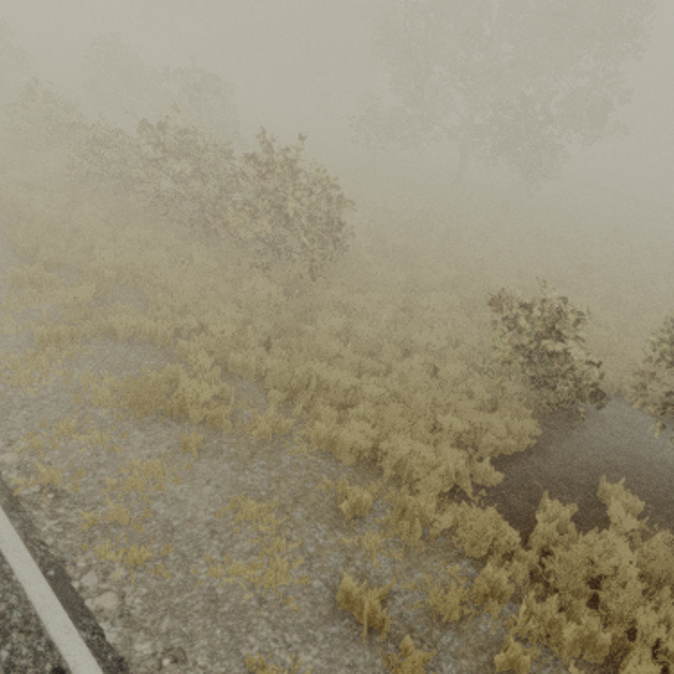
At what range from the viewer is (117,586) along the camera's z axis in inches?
217

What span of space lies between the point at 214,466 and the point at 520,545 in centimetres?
372

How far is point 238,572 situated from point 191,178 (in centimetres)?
1103

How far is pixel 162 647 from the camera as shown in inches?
198

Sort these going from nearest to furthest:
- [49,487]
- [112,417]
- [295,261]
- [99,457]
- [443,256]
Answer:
[49,487], [99,457], [112,417], [295,261], [443,256]

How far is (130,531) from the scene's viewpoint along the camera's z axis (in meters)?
6.13

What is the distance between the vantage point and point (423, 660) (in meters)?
4.99

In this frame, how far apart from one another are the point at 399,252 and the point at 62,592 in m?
13.3

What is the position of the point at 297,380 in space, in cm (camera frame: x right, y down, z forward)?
(-54, 66, 914)

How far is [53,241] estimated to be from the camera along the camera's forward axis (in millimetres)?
12876

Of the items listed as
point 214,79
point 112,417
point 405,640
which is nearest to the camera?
point 405,640

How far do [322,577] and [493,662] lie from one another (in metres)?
1.81

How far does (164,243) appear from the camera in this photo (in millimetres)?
13235

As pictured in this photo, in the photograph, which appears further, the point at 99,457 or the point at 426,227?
the point at 426,227

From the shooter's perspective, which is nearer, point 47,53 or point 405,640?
point 405,640

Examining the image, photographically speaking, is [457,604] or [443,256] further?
[443,256]

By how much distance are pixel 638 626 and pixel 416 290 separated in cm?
973

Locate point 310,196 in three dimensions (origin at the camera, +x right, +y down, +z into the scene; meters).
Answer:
(-0.50, -3.11, 12.93)

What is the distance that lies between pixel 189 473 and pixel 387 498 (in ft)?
7.66

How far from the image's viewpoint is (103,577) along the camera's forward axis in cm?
558

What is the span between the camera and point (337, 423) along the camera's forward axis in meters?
8.70

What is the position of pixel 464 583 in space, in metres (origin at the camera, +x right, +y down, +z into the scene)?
(1.39, 2.62, 6.01)
